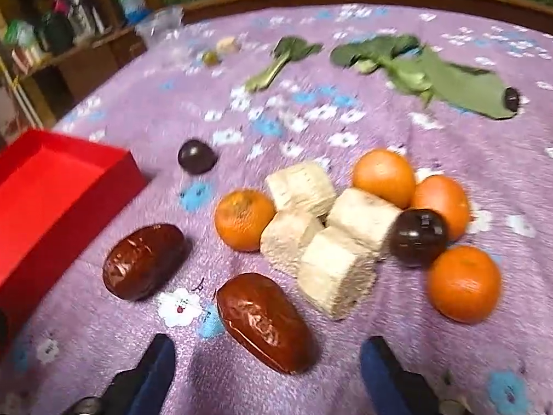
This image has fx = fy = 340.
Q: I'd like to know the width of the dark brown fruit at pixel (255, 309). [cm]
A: 2.6 centimetres wide.
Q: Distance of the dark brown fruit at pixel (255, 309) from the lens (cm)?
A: The depth is 13.2 centimetres.
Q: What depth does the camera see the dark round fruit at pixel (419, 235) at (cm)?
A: Roughly 13.2 centimetres.
